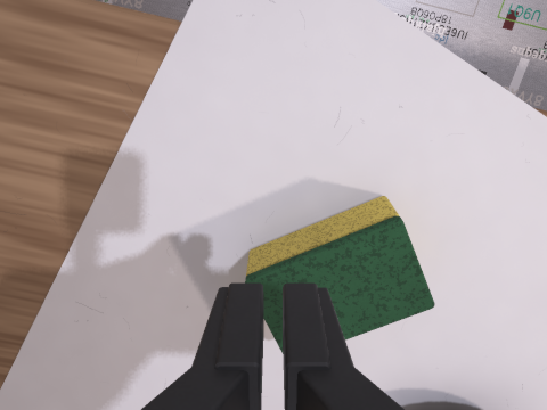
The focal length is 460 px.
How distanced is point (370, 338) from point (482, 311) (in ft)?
0.230

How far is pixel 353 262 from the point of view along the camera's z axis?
0.231m

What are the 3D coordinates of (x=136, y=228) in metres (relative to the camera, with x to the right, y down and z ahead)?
(-0.079, 0.014, 0.267)

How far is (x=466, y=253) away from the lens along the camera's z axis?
27.0 centimetres

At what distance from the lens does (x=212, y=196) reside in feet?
0.852

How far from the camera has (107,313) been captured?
0.940 feet

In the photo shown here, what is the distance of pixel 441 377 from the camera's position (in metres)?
0.301

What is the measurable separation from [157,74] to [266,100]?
0.057m

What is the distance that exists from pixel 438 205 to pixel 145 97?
171mm

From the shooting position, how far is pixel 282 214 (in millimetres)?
263

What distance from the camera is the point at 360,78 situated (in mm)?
237

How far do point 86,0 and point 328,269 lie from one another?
7.06 inches

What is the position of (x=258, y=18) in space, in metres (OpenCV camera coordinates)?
(-0.008, -0.092, 0.228)

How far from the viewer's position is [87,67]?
23.7 centimetres
